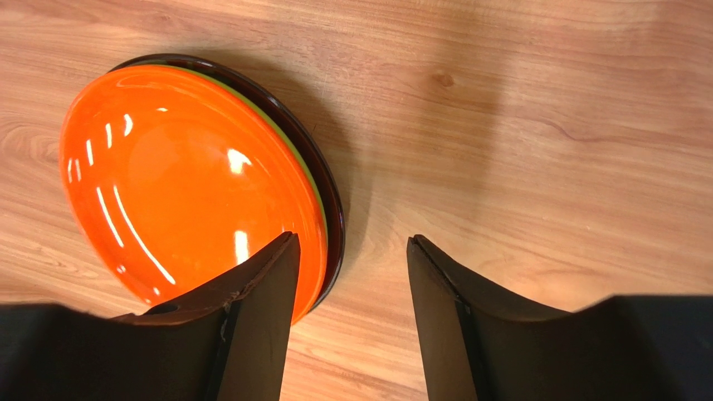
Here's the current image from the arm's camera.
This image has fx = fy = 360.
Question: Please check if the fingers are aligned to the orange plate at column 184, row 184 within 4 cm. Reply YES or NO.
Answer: NO

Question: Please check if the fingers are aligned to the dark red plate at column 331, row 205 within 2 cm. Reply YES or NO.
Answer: YES

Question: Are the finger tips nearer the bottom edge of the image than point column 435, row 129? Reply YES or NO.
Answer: YES

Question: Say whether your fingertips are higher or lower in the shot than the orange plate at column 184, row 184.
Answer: lower

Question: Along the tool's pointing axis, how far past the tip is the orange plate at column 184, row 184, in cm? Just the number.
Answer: 4.5

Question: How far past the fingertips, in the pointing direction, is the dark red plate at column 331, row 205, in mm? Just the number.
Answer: 21

